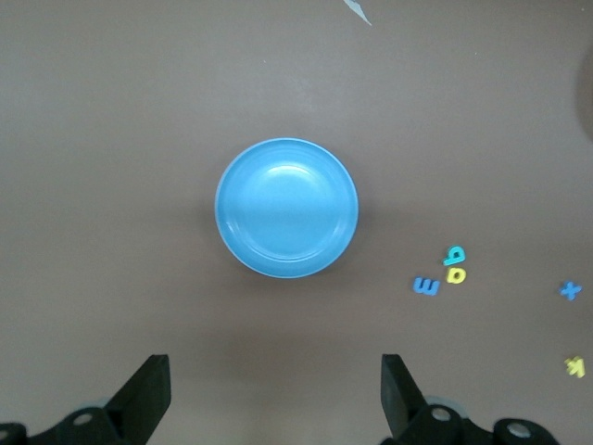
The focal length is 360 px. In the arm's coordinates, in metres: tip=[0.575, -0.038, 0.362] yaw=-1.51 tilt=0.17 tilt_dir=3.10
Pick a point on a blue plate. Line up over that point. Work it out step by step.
Blue plate: pixel (287, 201)
Where the gripper would land: (295, 206)
Offset right in the picture ≈ -0.012 m
Offset up in the picture ≈ 0.008 m
Picture right, in the arm's axes = (cos(yaw), sin(yaw)) = (cos(-1.51), sin(-1.51)) = (0.061, -0.998)
Picture up, in the arm's axes = (-sin(yaw), cos(yaw)) = (0.998, 0.061)
Move = offset right * picture right + offset up * picture up = -0.012 * (0.061, -0.998) + 0.008 * (0.998, 0.061) = (0.007, 0.012) m
Goal = tip + move = (0.575, -0.038) + (0.007, 0.012) = (0.582, -0.026) m
Distance to move = sqrt(0.007^2 + 0.012^2) = 0.014 m
Lined up already (within 0.02 m)? 0.014 < 0.02, so yes
